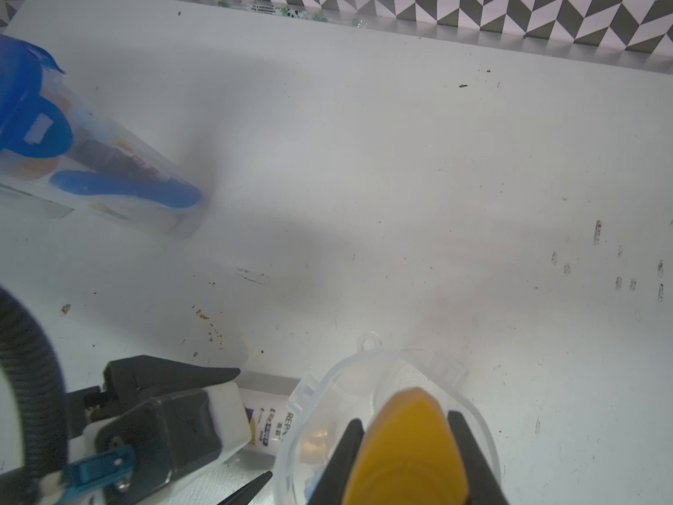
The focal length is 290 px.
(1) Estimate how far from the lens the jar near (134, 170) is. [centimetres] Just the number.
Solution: 26.3
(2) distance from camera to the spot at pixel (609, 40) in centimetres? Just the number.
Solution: 24.5
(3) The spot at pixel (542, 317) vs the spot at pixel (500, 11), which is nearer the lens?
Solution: spot at pixel (542, 317)
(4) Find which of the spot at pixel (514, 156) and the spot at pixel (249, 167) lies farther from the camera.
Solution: spot at pixel (249, 167)
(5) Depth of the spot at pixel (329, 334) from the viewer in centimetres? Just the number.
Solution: 25.9
